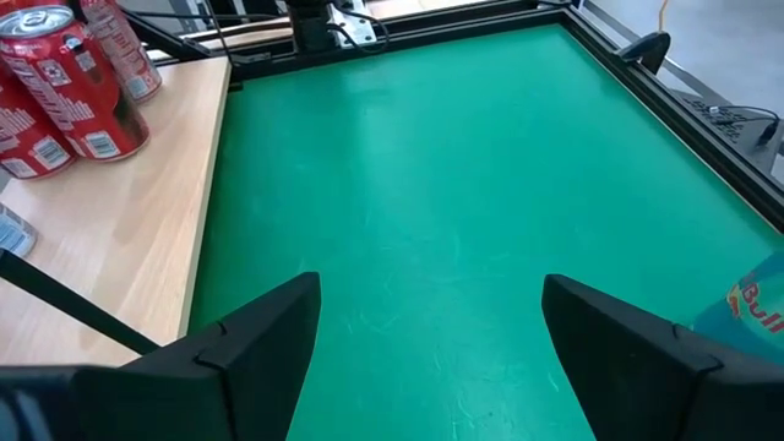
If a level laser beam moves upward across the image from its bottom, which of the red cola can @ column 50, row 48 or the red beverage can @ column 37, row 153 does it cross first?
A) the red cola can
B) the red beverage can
B)
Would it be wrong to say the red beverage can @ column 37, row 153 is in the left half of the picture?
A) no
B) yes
A)
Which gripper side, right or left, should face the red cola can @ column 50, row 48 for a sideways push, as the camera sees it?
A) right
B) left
B)
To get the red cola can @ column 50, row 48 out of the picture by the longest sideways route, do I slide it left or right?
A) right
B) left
A)
